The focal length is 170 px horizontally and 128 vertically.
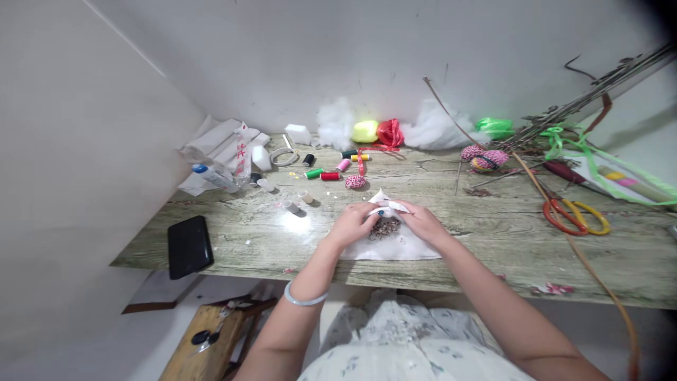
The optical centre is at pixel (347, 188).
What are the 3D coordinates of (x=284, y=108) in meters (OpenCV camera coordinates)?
(-0.200, -0.338, 0.527)

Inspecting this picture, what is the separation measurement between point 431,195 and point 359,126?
13.55 inches

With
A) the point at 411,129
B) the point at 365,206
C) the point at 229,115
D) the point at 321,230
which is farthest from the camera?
the point at 229,115

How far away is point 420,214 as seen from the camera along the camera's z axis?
29.5 centimetres

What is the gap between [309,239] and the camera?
1.197 feet

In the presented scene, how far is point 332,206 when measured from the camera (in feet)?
1.364

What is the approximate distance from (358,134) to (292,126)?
0.680 ft

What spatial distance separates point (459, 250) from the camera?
26.2 cm

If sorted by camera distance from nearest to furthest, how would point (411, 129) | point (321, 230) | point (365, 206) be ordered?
point (365, 206) < point (321, 230) < point (411, 129)

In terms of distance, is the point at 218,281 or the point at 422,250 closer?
the point at 422,250

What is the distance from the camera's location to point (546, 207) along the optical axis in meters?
0.369

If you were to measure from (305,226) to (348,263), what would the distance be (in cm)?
14.1

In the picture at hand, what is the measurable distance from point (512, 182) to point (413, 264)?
14.95 inches

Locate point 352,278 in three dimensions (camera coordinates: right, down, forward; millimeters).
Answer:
(9, 223, 311)

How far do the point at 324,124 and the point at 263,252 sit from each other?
0.489 metres

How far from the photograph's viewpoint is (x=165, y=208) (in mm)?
448

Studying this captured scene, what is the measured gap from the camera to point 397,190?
431 mm

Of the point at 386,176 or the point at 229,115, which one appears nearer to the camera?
the point at 386,176

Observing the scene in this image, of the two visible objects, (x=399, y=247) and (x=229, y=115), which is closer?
(x=399, y=247)

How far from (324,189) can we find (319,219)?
0.110 meters

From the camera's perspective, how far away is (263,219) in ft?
1.333

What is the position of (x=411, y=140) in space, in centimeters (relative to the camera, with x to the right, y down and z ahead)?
(19.4, -19.6, 50.5)

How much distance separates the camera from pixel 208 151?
0.493m
